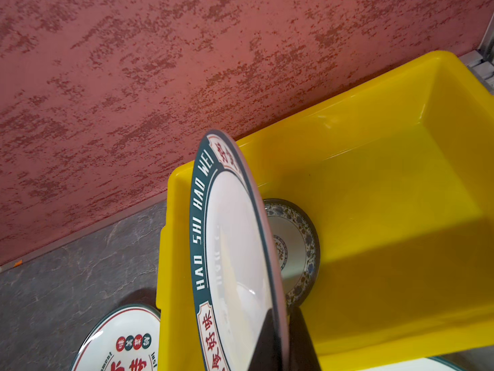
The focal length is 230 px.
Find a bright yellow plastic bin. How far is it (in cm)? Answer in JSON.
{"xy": [461, 230], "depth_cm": 25.0}
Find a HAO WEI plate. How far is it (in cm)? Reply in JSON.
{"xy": [237, 288], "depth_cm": 17.4}
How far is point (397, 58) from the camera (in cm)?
34.3
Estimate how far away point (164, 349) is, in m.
0.219
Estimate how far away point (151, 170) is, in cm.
42.0
